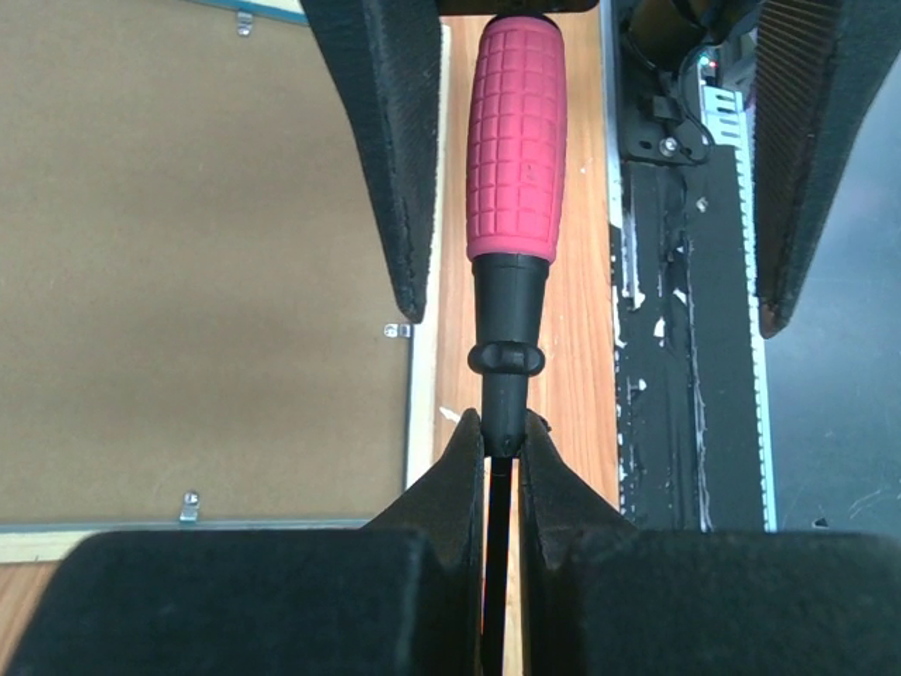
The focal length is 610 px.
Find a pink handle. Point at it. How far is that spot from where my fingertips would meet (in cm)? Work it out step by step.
Where the fingertips would meet: at (506, 420), depth ≈ 14.9 cm
Pink handle: at (517, 106), depth ≈ 12.3 cm
Ahead = object depth − fingertip depth = 12.3 − 14.9 = -2.6 cm
Right of the fingertips ≈ 0.2 cm
Down from the fingertips ≈ -6.7 cm
Straight-line distance = √(ahead² + right² + down²) = √((-2.6)² + 0.2² + (-6.7)²) = 7.2 cm
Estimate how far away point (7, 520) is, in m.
0.300
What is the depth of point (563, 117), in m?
0.128
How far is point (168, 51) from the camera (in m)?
0.355
